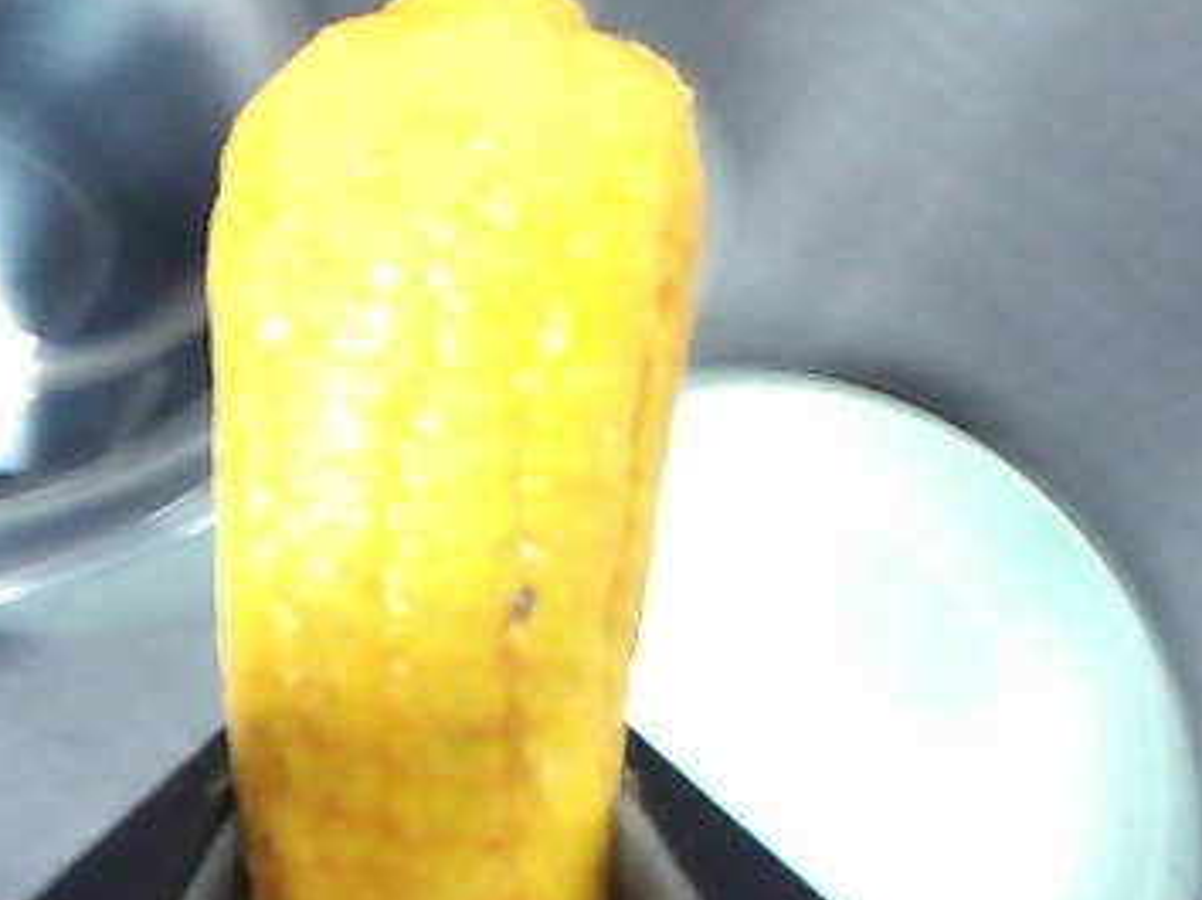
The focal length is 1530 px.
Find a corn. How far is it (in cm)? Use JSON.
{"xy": [456, 575], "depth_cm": 10.3}
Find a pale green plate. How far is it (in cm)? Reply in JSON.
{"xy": [908, 714], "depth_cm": 38.1}
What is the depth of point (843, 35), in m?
0.398
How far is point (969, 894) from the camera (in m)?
0.378
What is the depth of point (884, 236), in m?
0.394
